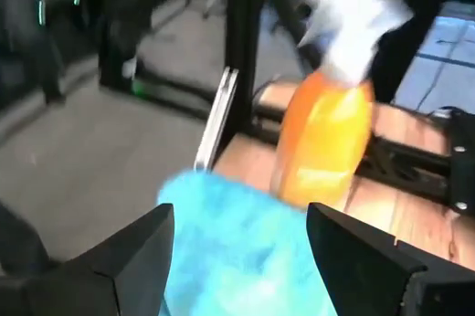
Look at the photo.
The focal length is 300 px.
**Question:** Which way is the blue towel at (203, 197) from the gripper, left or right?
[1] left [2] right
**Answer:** [1] left

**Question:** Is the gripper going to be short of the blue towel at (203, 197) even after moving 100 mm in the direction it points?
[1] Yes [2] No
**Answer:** [1] Yes

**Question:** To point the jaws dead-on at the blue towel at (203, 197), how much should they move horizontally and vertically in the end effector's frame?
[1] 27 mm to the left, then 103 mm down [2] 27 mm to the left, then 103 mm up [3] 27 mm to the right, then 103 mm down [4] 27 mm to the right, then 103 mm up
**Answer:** [1] 27 mm to the left, then 103 mm down

